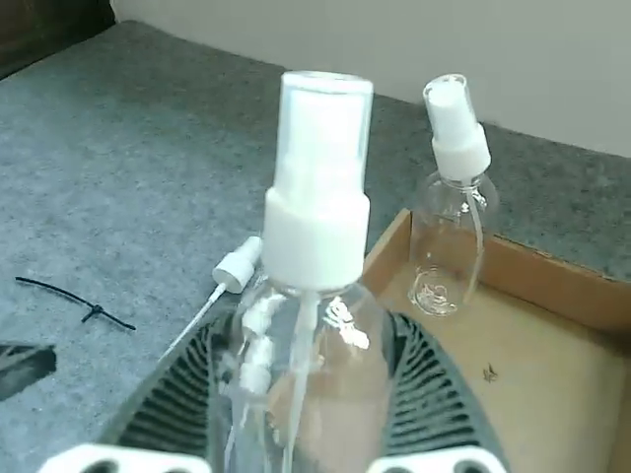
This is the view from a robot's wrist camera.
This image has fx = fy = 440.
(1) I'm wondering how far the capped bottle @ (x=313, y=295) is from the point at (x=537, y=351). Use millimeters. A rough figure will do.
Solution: 203
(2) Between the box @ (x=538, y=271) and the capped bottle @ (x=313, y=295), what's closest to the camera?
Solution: capped bottle
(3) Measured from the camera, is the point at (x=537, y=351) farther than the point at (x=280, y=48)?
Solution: No.
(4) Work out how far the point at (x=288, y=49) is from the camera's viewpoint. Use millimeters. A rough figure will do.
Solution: 464
